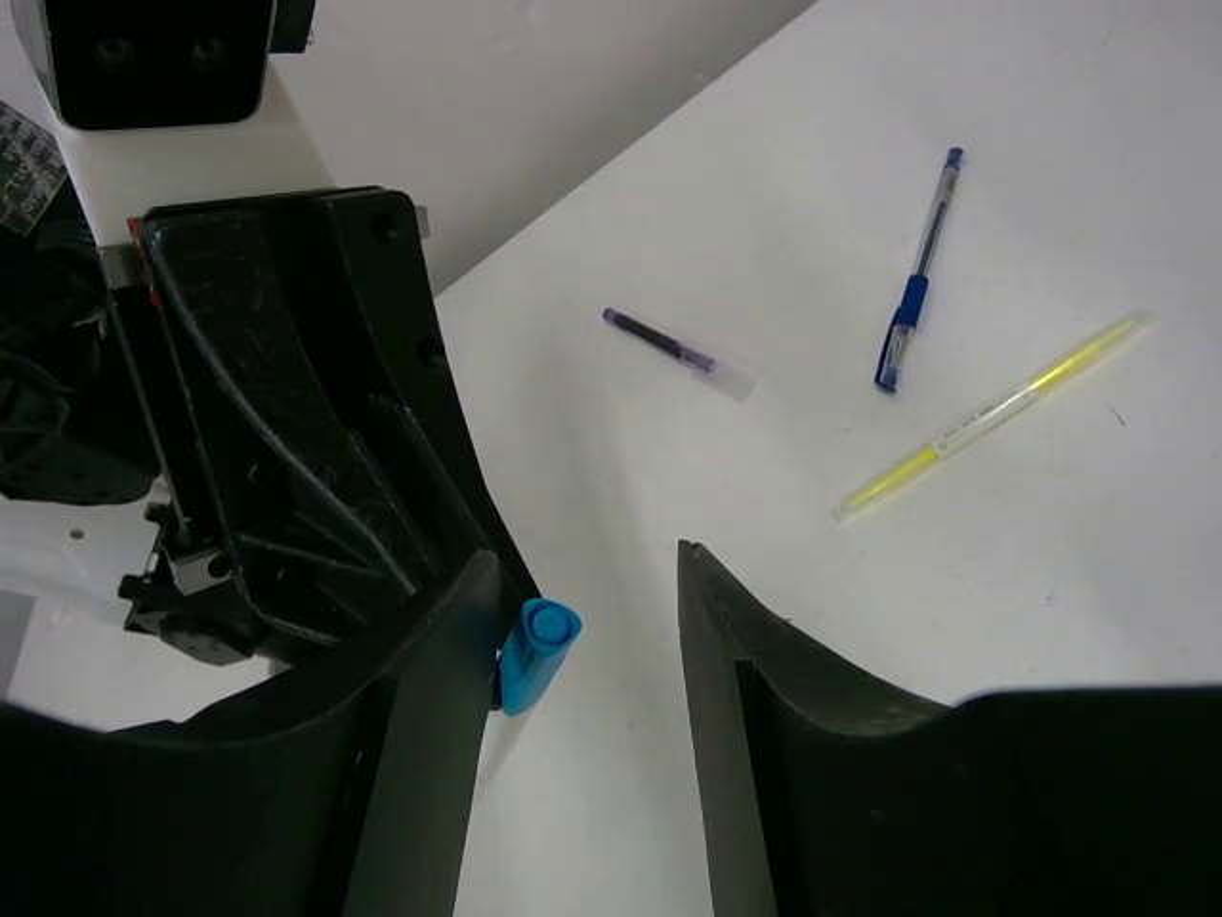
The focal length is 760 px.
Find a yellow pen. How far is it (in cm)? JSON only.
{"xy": [1114, 335], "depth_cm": 31.9}
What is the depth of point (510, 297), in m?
0.60
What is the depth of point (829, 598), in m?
0.34
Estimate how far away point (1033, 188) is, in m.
0.37
